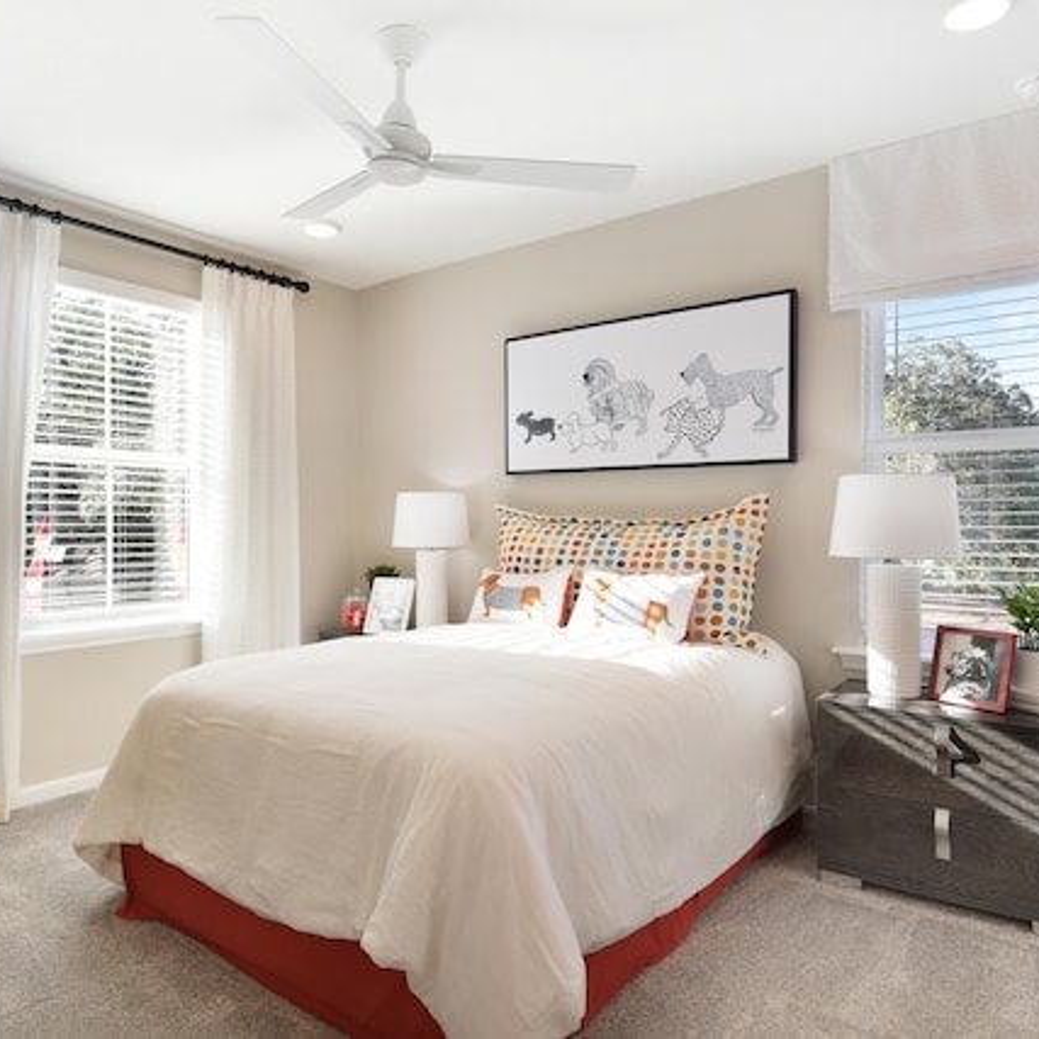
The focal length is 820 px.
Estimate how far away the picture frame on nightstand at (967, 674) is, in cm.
249.8
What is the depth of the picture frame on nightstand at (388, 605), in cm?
411.7
